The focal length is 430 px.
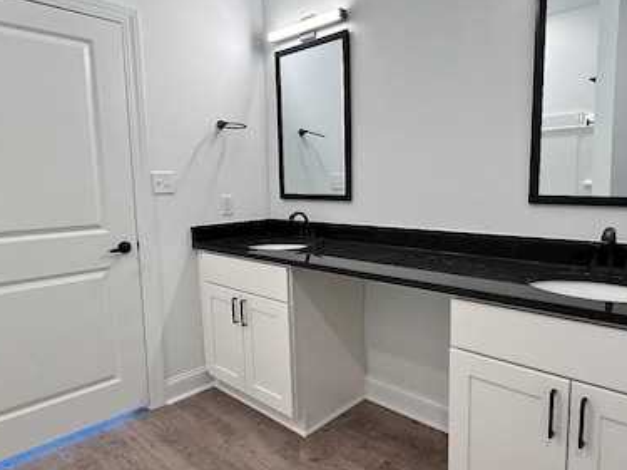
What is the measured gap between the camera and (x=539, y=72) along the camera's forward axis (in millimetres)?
1573

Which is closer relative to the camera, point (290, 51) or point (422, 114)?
point (422, 114)

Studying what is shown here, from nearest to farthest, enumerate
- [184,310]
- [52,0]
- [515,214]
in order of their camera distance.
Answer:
1. [515,214]
2. [52,0]
3. [184,310]

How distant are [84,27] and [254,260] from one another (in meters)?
1.35

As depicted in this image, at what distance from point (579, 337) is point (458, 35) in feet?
4.44

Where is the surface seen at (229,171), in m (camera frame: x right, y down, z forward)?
(-0.49, -0.39, 2.68)

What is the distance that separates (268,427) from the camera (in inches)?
86.0

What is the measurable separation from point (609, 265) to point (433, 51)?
1167 mm

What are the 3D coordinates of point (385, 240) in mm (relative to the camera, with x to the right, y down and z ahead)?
(382, 25, 2181)

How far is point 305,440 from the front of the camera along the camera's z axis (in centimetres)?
205

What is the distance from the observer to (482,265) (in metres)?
1.62

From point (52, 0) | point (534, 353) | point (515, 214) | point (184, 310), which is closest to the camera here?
point (534, 353)

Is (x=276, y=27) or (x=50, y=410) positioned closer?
(x=50, y=410)

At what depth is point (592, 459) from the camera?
107 centimetres

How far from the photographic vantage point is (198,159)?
2.54 m

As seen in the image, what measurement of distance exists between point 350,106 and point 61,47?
137 cm

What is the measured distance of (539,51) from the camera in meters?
1.56

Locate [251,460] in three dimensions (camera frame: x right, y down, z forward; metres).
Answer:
(-0.26, 0.99, 1.93)

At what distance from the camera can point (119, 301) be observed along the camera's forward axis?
231 cm

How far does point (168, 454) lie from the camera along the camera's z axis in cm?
203

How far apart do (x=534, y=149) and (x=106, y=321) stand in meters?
2.16

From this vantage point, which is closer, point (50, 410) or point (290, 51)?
point (50, 410)

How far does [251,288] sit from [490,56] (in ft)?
4.93
